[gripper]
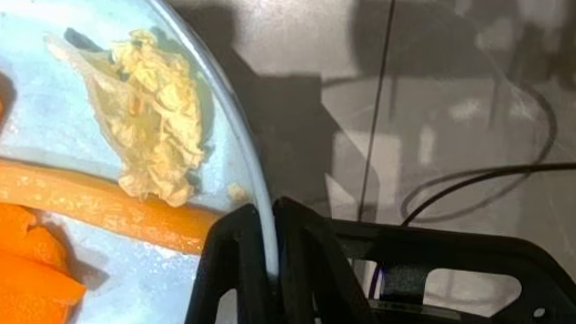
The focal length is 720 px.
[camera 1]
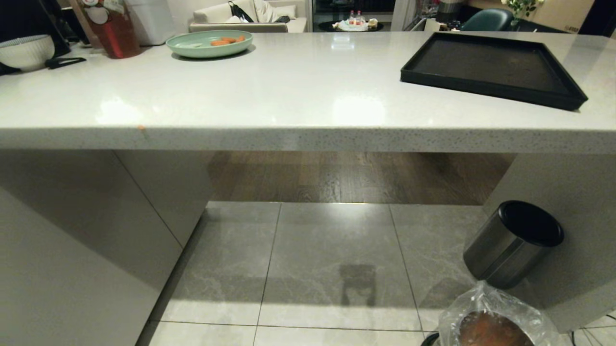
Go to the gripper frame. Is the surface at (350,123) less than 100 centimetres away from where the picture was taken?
yes
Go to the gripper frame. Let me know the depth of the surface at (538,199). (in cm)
75.1
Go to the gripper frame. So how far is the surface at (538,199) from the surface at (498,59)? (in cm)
14.8
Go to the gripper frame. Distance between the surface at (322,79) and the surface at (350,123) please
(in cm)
5.3
